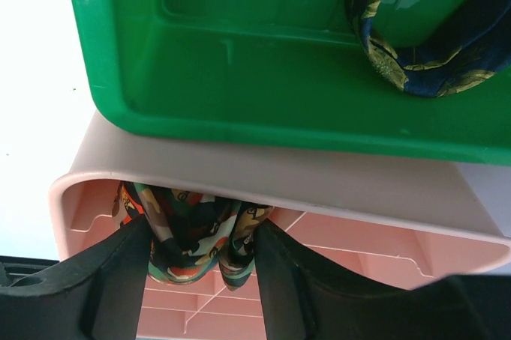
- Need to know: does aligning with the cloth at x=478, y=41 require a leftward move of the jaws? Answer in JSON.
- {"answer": false}
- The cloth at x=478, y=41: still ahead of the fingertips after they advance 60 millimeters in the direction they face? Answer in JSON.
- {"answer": false}
